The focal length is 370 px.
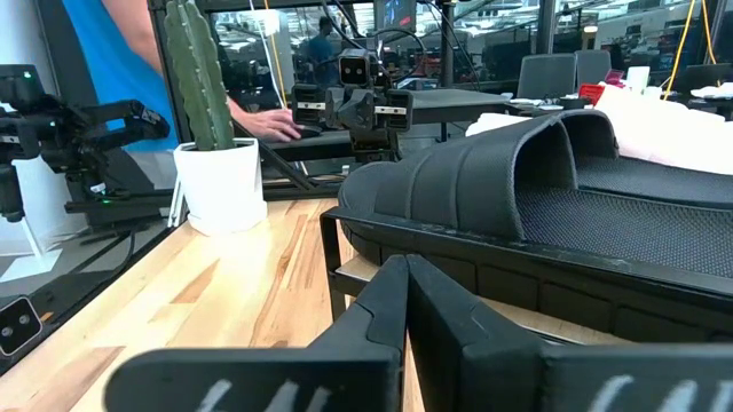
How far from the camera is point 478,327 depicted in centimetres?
6.4

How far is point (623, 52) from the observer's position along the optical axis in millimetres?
3601

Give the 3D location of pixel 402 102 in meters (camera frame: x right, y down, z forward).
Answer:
(0.044, -0.163, 0.582)

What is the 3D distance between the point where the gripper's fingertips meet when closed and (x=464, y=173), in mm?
63

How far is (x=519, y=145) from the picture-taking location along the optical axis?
14.6 centimetres

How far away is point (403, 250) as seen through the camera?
17.5 centimetres

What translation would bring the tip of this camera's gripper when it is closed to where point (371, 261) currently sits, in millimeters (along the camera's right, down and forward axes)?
(-12, 11, 91)

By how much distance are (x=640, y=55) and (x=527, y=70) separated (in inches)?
50.13

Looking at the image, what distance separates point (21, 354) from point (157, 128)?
499 mm

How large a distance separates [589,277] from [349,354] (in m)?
0.122

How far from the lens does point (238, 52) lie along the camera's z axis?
3601 mm

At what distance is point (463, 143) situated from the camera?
172 millimetres

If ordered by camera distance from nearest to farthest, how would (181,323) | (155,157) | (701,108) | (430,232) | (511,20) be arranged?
1. (430,232)
2. (181,323)
3. (155,157)
4. (701,108)
5. (511,20)

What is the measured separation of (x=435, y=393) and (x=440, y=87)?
5.312ft

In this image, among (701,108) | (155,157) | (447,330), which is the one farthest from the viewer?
(701,108)

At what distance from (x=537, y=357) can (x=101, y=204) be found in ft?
3.040

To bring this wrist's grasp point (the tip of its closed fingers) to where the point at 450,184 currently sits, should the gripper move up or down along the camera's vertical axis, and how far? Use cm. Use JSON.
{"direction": "up", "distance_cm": 2.8}

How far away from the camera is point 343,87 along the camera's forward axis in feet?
1.976

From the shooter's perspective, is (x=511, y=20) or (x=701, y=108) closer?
(x=701, y=108)

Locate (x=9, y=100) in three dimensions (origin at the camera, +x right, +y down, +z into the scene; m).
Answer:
(-0.625, -0.182, 0.631)

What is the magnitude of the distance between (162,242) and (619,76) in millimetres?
2759

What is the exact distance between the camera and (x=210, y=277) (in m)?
0.486

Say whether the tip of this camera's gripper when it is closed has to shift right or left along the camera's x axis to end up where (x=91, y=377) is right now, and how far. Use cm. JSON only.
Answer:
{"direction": "left", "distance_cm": 26.6}

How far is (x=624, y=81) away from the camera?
2316 millimetres

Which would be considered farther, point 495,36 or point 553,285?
point 495,36

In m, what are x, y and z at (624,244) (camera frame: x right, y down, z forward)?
(0.103, 0.016, 0.152)
